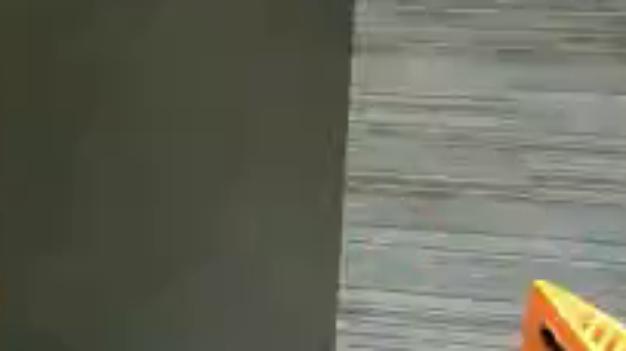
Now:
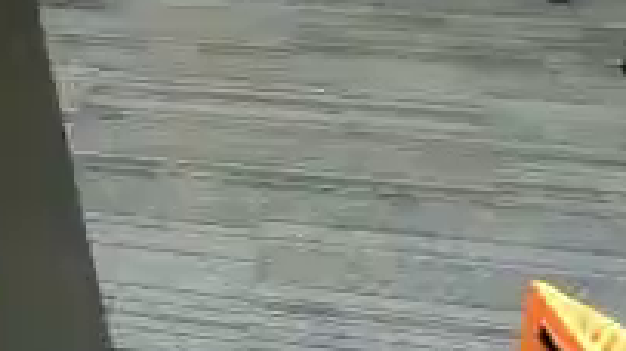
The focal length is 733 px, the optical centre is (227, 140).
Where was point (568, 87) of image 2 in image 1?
[598, 78]
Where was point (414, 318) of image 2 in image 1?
[450, 315]
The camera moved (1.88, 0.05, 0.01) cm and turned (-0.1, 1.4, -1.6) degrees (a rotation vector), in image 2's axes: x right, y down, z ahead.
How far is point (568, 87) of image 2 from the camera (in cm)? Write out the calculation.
Match in image 1: (598, 78)
Lens distortion: small
With the camera's turn undone = (598, 78) rotated by (0.1, -1.4, 1.6) degrees = (577, 87)
Shift in x = 577 - 568 = 9 px, too small to triangulate
Depth by eye ≈ 168.4 cm
